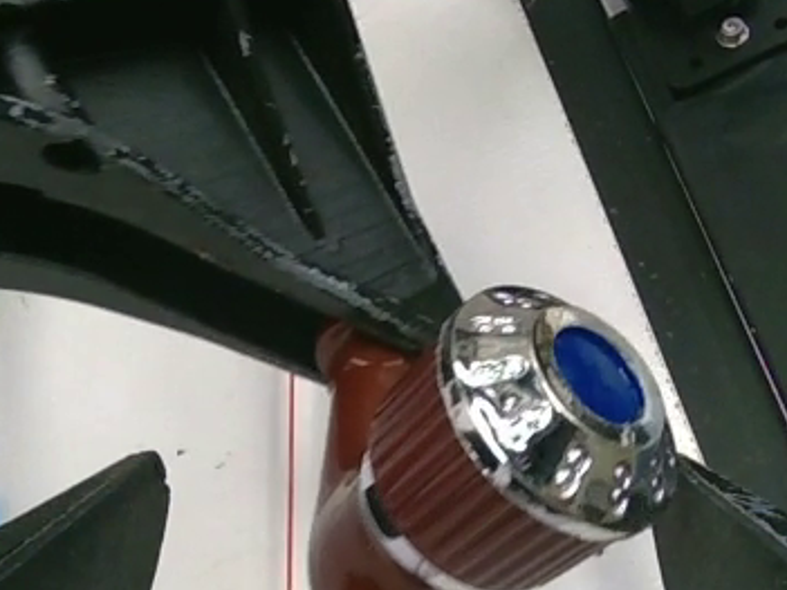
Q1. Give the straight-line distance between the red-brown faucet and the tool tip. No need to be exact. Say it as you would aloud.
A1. Four centimetres

